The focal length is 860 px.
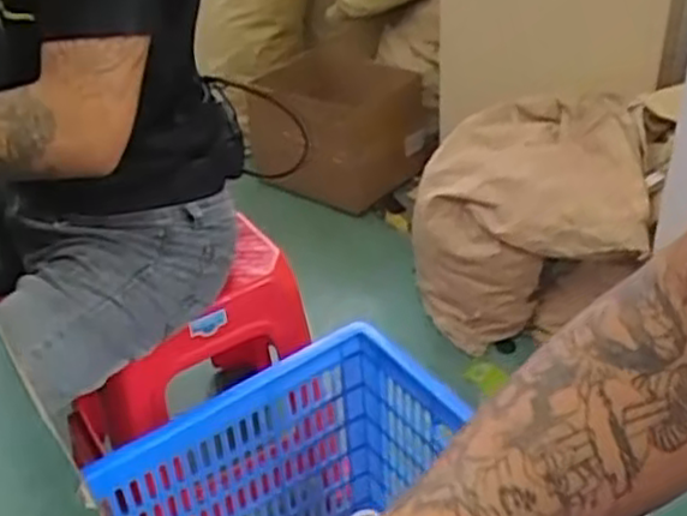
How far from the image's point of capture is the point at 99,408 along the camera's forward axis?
1.366m

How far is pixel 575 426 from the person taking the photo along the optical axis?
387 mm

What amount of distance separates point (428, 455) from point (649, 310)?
2.400 feet

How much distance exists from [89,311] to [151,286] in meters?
0.087

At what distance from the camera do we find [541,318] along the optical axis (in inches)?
67.41

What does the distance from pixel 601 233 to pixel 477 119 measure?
1.428ft

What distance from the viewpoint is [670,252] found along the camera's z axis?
42.2cm

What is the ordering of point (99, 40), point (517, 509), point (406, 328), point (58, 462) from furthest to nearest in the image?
point (406, 328)
point (99, 40)
point (58, 462)
point (517, 509)

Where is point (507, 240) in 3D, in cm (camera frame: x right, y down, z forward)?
(29.2, -3.1, 153.0)

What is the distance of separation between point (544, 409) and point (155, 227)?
0.690 metres

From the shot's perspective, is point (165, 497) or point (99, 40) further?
point (165, 497)

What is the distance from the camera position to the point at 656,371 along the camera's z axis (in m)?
0.394

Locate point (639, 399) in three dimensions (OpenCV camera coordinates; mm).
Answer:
(135, 64, 390)

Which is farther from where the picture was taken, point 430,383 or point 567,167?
point 567,167

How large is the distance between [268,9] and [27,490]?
79.13 inches

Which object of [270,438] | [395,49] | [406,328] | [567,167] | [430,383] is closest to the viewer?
[430,383]

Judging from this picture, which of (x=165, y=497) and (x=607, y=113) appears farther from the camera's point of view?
(x=607, y=113)

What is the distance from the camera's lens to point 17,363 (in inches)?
24.71

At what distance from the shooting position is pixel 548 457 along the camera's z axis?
1.254 ft

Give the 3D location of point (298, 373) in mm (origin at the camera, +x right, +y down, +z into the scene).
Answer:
(-58, 150, 1101)

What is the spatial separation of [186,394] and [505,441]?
4.271 ft

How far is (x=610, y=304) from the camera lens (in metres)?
0.428

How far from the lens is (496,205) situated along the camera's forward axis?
156.5cm
